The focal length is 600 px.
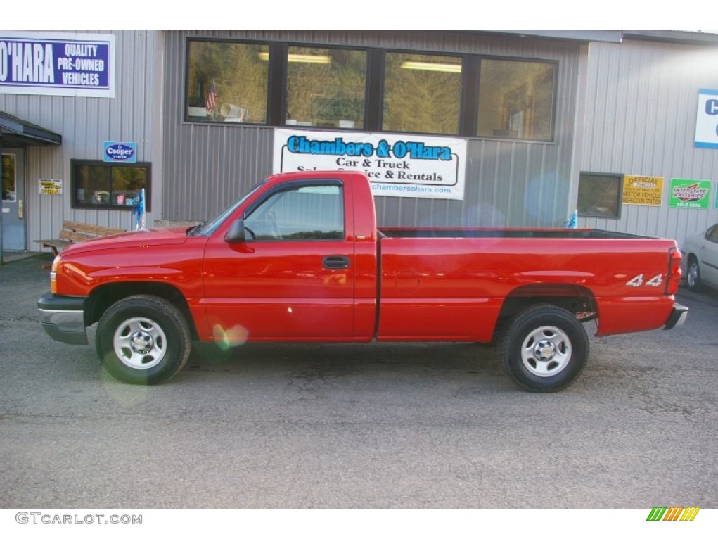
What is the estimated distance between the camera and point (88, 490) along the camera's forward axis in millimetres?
3319

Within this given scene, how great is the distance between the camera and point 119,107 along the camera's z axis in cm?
1322

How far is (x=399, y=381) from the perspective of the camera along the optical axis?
5.51 meters

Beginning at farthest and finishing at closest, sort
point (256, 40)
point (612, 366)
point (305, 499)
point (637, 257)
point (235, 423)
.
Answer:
point (256, 40)
point (612, 366)
point (637, 257)
point (235, 423)
point (305, 499)

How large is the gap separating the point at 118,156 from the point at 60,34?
275 cm

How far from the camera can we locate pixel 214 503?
3206 mm

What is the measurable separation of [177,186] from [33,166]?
4.74 m

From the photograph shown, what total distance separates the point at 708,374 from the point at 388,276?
11.6 ft

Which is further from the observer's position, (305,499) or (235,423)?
(235,423)

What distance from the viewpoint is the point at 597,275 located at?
16.9ft

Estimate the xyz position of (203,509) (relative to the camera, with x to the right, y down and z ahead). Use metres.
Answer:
(-0.82, 1.26, 3.15)

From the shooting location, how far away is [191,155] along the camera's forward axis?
10924 millimetres

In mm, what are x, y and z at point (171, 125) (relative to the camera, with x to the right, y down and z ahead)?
(-3410, -2621, 10885)

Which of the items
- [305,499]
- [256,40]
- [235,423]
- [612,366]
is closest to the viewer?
[305,499]

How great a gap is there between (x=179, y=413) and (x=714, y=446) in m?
3.85

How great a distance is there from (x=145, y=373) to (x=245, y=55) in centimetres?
757

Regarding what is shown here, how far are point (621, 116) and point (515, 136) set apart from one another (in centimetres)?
432

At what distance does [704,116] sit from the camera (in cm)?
1424

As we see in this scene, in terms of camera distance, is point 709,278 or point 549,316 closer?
point 549,316

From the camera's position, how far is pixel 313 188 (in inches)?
208

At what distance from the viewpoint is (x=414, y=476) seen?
357 cm

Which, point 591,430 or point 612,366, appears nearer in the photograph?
point 591,430

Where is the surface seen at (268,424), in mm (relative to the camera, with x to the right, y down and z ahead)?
(-658, 1134, 4368)
